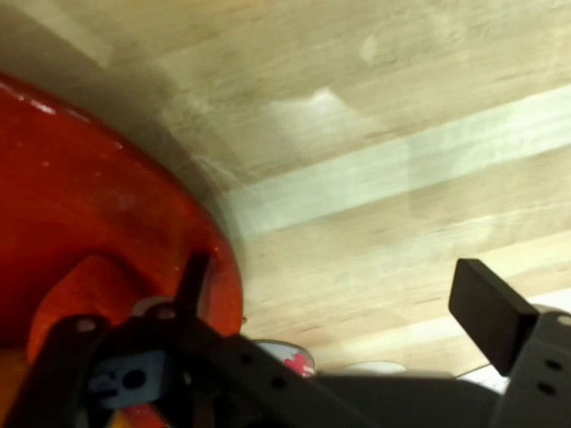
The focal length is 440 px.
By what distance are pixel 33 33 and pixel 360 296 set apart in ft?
0.51

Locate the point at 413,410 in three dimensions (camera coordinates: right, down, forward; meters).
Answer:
(0.024, 0.037, 0.085)

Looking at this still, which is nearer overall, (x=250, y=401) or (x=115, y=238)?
(x=250, y=401)

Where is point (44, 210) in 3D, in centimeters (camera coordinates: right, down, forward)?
(-7.7, -0.1, 13.3)

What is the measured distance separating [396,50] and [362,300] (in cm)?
11.6

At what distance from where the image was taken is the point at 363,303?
20.0cm

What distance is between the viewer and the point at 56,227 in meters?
0.14

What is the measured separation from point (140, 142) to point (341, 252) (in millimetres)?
88

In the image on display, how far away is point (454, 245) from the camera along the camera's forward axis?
182 mm

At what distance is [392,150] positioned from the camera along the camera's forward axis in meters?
0.14

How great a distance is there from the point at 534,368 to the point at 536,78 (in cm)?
8.4

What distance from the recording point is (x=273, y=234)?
0.16 metres

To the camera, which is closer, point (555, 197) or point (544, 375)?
point (544, 375)

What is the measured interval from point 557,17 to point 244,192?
0.320ft

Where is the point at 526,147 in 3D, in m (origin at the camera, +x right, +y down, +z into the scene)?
(0.078, -0.022, 0.149)

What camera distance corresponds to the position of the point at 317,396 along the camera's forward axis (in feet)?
0.25

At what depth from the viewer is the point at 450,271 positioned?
0.638 ft

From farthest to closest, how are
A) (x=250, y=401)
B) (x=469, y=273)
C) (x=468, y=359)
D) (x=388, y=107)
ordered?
(x=468, y=359) > (x=469, y=273) > (x=388, y=107) > (x=250, y=401)

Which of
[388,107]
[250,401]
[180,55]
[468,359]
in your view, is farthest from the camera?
[468,359]

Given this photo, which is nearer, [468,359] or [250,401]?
[250,401]

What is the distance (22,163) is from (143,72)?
0.04 metres

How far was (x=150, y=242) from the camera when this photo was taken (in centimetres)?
14.7

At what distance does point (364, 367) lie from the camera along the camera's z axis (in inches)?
9.76
